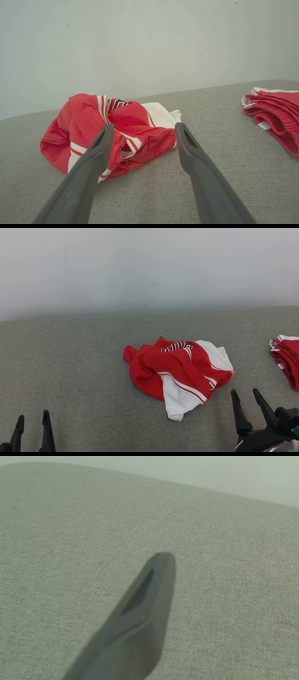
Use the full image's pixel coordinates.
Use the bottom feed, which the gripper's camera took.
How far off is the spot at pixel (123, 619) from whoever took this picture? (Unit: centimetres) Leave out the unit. 8.5
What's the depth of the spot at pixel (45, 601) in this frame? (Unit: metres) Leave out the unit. 0.277
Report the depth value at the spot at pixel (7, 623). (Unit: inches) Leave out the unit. 10.3
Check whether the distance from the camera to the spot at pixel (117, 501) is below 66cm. Yes
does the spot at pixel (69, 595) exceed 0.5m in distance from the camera No
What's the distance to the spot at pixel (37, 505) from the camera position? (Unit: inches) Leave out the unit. 15.6
